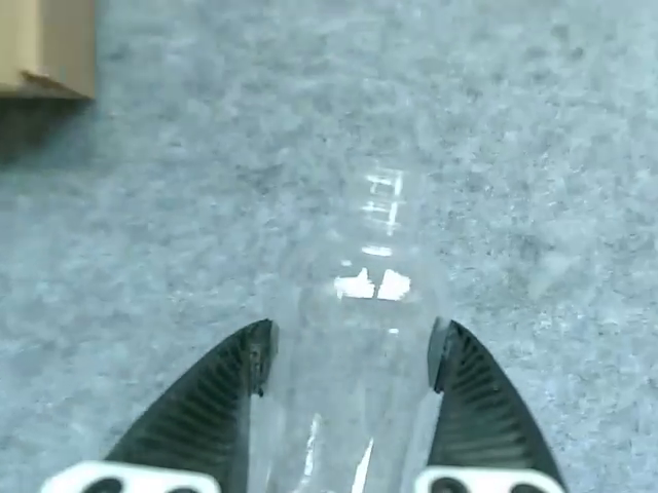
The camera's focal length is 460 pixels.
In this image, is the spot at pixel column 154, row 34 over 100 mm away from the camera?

yes

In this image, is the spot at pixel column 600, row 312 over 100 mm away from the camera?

yes

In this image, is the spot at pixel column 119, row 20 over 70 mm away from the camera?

yes

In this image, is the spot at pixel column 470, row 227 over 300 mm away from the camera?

no

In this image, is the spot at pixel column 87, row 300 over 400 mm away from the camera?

no

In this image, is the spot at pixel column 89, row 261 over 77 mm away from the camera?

yes

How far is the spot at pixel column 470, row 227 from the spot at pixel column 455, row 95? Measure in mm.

50 mm

